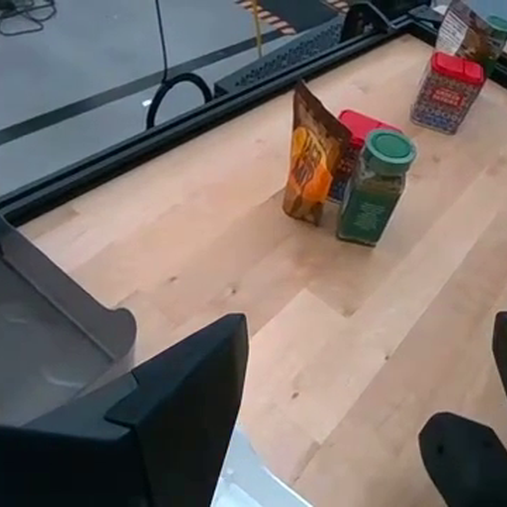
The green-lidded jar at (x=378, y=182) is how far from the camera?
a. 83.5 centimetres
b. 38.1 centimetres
b
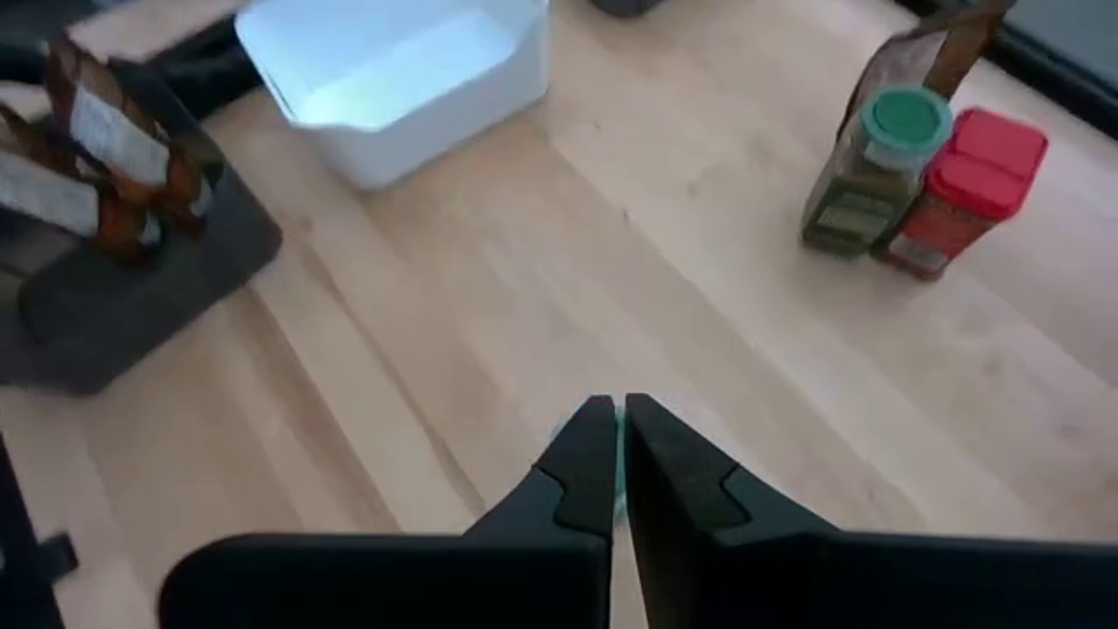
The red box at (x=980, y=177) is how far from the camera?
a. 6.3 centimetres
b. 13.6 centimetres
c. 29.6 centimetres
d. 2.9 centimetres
c
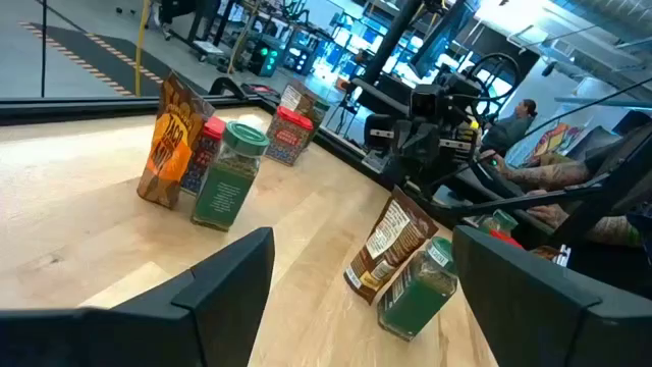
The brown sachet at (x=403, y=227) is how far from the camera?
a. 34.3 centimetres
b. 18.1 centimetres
a
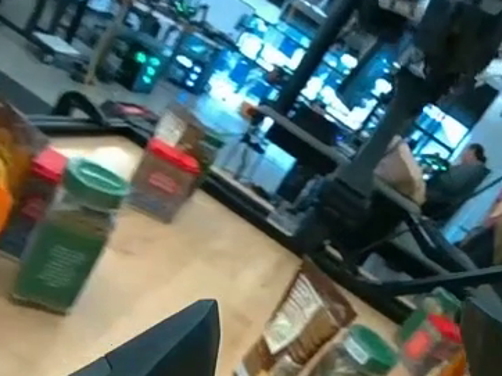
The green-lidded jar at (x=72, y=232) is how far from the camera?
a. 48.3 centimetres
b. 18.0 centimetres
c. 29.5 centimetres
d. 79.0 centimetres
c
